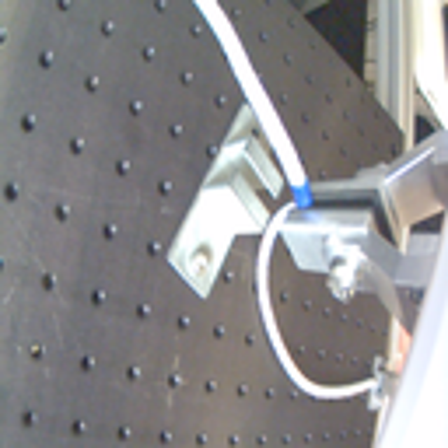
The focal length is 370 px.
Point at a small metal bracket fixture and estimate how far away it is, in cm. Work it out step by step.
Location: (225, 204)
Edges: (200, 189), (265, 222)
Size in pixels = sqrt((265 - 200)**2 + (222 - 189)**2) = 73 px
Actual size ~ 3.7 cm
Distance from the camera = focal length * actual size / size in pixels = 370 * 3.7 / 73 = 18.8 cm
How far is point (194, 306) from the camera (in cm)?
19.3
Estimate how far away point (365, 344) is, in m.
0.293
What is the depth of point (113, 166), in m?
0.169
